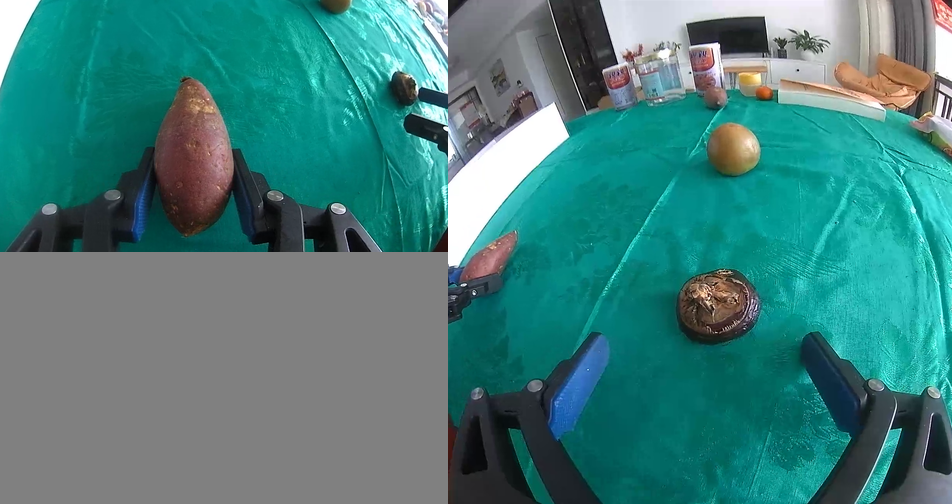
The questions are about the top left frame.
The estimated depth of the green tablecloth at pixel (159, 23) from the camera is nineteen centimetres.
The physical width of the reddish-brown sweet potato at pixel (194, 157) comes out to four centimetres.
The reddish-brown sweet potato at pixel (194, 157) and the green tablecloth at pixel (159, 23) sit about fifteen centimetres from each other.
